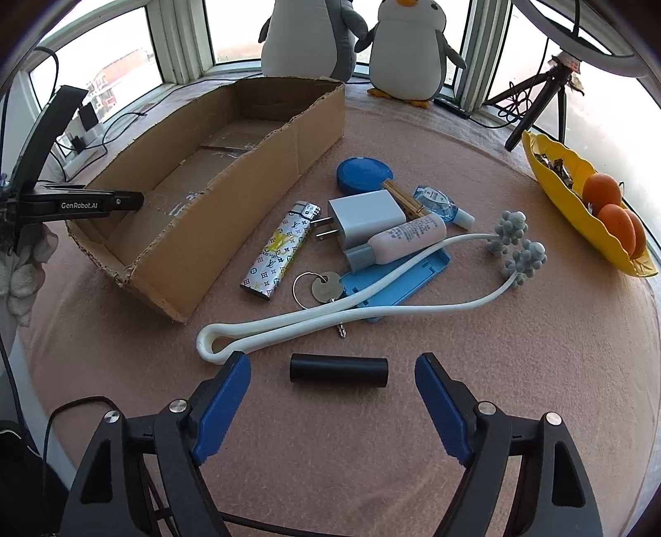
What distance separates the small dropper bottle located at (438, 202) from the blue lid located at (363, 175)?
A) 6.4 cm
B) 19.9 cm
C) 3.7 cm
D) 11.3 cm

A

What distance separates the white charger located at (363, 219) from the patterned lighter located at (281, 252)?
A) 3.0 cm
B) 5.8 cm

B

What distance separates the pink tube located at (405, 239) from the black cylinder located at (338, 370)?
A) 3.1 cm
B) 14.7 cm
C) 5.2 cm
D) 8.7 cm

D

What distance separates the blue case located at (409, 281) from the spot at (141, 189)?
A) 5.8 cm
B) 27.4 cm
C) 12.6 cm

B

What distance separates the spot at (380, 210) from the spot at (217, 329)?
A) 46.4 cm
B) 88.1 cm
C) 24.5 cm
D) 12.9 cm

D

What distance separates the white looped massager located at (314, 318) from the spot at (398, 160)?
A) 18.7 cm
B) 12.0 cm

A

